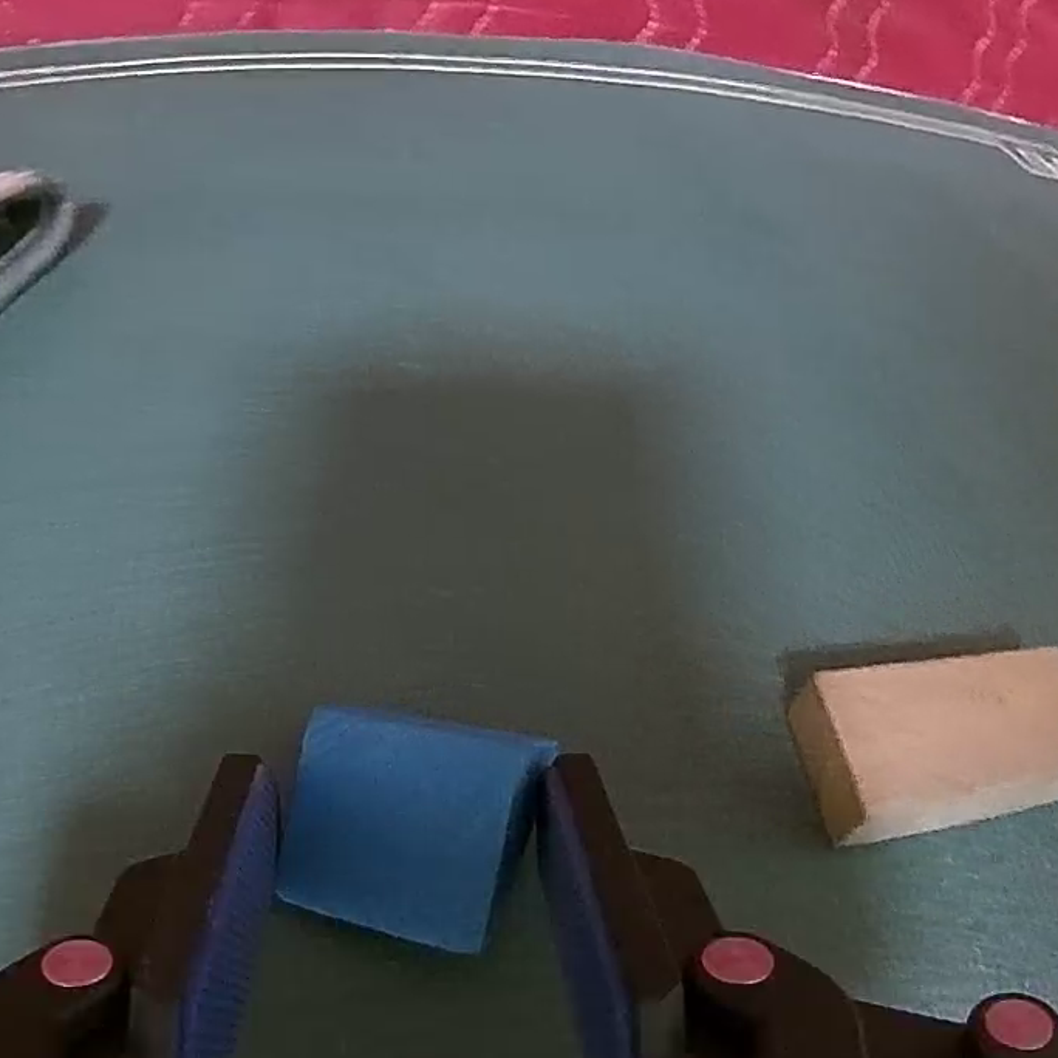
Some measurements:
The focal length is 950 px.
Operator: width of the blue block at (x=406, y=823) less than 7.4 cm?
(A) Yes
(B) No
Robot: A
Operator: Going by the photo, to move the tan rectangular block at (x=913, y=746) to where the blue block at (x=406, y=823) is, would you go right or left?
(A) left
(B) right
Robot: A
